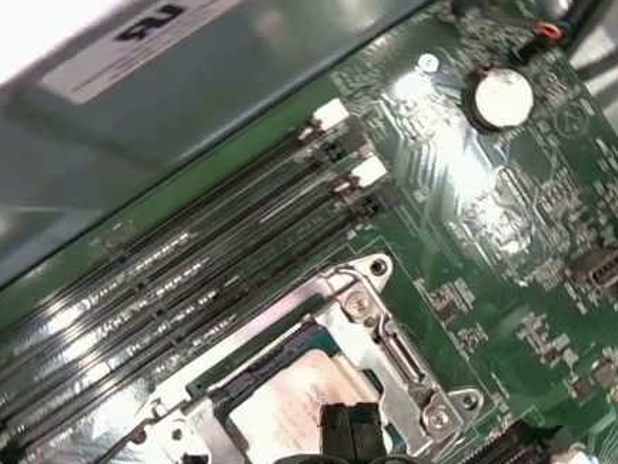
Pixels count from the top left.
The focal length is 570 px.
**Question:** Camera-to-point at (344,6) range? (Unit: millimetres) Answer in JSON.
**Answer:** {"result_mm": 129}

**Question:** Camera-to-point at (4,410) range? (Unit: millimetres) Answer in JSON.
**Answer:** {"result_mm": 178}

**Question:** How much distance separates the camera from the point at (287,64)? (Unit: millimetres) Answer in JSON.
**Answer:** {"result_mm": 151}

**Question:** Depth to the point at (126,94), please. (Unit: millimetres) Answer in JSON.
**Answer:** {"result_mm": 91}

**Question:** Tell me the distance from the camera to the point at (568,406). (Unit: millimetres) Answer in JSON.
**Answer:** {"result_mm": 198}

